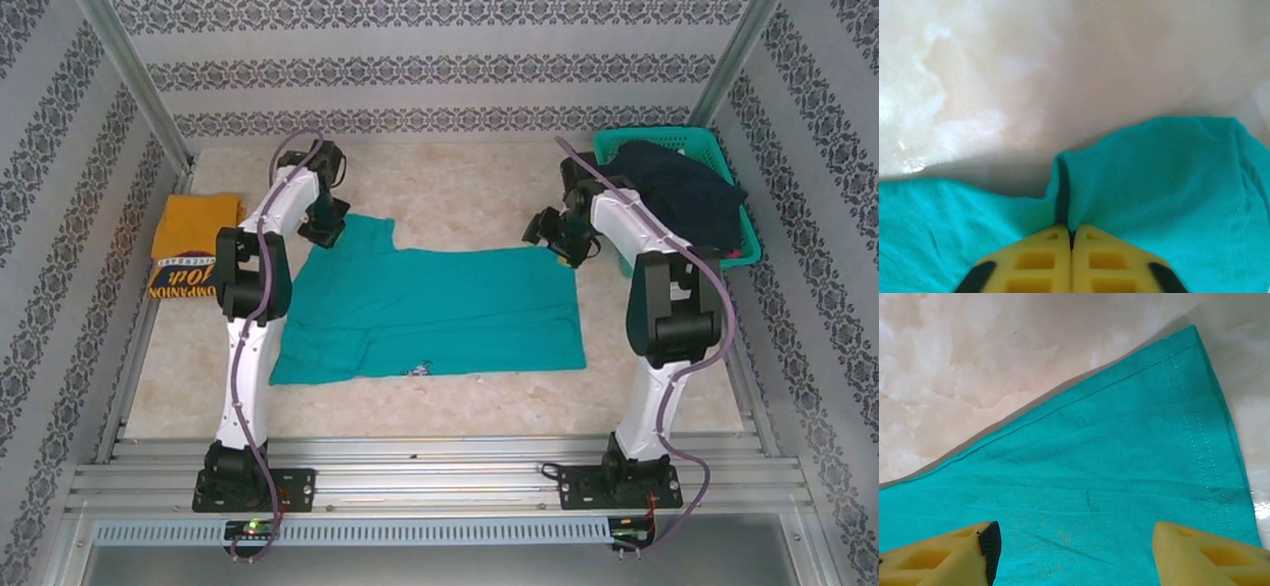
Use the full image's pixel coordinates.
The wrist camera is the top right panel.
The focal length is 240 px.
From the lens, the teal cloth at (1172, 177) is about 85 millimeters away.
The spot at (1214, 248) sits 100 millimeters from the camera.
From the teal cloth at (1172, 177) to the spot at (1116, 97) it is 36 millimeters.
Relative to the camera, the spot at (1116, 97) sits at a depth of 74 millimeters.
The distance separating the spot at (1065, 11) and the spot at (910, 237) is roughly 95 millimeters.
